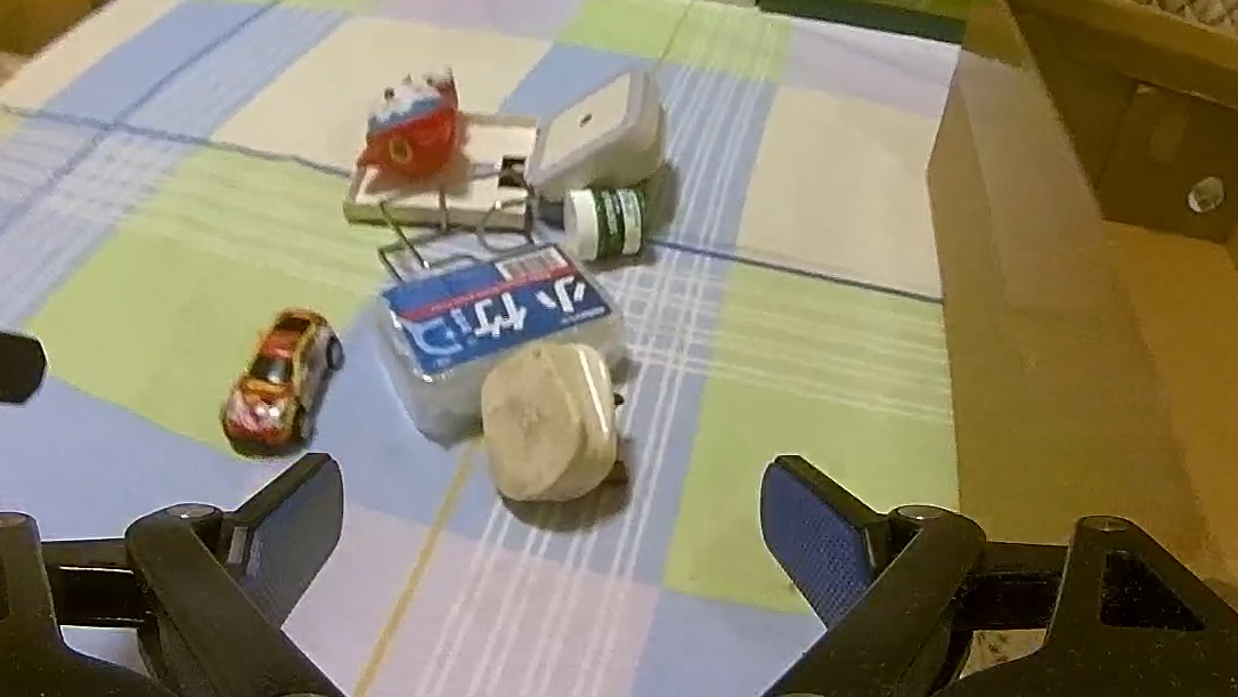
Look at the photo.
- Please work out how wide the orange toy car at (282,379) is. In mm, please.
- 32 millimetres.
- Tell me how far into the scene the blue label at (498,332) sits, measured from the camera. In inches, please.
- 12 inches.
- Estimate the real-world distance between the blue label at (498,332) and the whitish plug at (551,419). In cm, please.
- 5 centimetres.
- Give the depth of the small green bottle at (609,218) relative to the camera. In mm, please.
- 369 millimetres.
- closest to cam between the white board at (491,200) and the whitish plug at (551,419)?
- The whitish plug.
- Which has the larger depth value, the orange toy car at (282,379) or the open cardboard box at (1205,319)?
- The open cardboard box.
